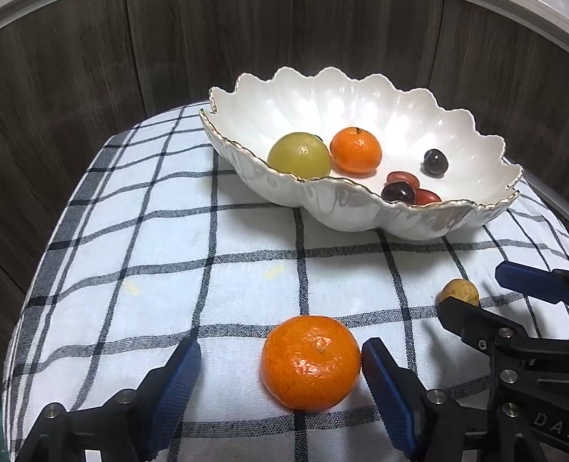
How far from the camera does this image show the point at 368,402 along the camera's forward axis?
113 mm

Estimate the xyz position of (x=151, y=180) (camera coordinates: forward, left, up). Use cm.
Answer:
(23.8, 12.3, 5.0)

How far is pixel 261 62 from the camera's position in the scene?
24.32 inches

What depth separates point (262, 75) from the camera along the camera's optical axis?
64.6cm

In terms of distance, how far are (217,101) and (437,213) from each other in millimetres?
196

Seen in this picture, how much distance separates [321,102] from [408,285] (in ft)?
0.812

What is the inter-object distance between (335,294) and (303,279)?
0.021 metres

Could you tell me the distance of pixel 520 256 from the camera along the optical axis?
0.609 feet

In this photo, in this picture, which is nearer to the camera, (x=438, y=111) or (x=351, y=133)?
(x=351, y=133)

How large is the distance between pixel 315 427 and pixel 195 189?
0.649 feet

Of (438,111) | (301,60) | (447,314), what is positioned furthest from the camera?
(301,60)

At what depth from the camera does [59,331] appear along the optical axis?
0.127 m

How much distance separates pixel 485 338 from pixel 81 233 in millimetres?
281

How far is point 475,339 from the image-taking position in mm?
97

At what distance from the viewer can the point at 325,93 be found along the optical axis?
1.037 feet

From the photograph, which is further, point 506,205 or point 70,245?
point 70,245

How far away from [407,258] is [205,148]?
222mm

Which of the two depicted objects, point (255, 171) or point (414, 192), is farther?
point (414, 192)

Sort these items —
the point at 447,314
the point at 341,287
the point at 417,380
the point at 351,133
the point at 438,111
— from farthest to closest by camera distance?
the point at 438,111
the point at 351,133
the point at 341,287
the point at 447,314
the point at 417,380

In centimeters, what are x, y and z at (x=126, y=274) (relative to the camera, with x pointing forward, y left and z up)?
(16.2, 10.5, -2.6)

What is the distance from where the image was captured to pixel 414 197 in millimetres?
197

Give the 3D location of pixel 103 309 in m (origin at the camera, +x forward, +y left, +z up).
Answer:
(0.142, 0.113, -0.045)

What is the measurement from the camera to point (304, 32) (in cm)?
60.6
